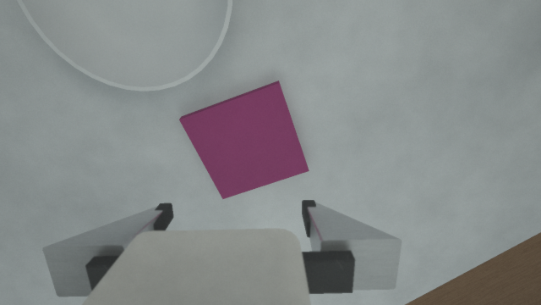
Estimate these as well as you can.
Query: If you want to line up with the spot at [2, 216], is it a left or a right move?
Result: For alignment with the spot at [2, 216], the direction of travel is left.
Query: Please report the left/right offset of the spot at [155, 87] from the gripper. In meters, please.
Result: Lining my fingers up with the spot at [155, 87] takes a sideways move of 0.067 meters left.
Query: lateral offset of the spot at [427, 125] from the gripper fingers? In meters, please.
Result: To be in line with the spot at [427, 125], the fingertips should slide 0.173 meters right.
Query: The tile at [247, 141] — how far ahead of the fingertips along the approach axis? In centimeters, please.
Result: Projected onto the approach axis, the distance from the fingertips to the tile at [247, 141] comes to 12.0 centimeters.
